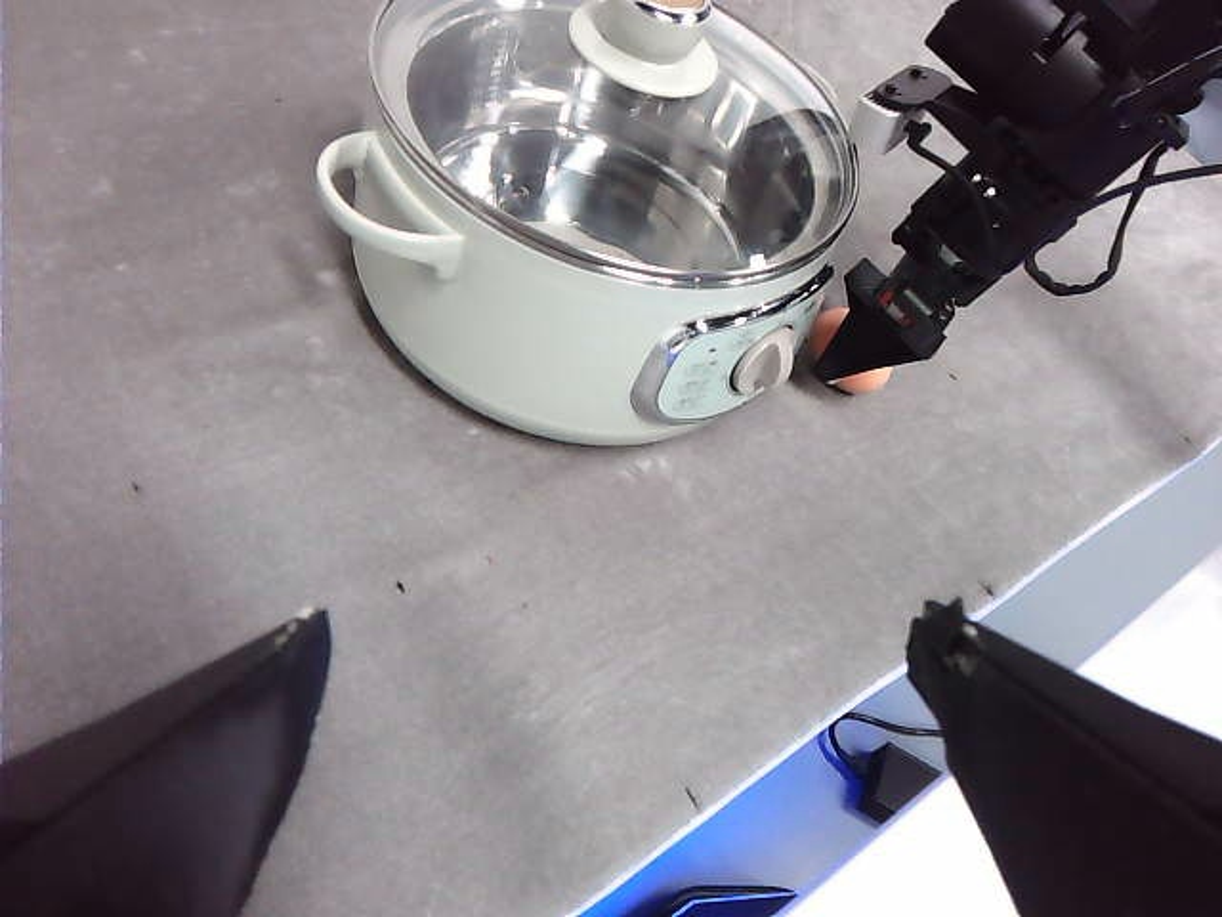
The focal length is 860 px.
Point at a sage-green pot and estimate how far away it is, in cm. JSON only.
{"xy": [575, 287], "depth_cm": 35.8}
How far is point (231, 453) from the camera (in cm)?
41.4
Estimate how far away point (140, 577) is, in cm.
36.9
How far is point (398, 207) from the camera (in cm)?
37.2
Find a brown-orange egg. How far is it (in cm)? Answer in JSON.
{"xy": [862, 381], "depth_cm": 52.7}
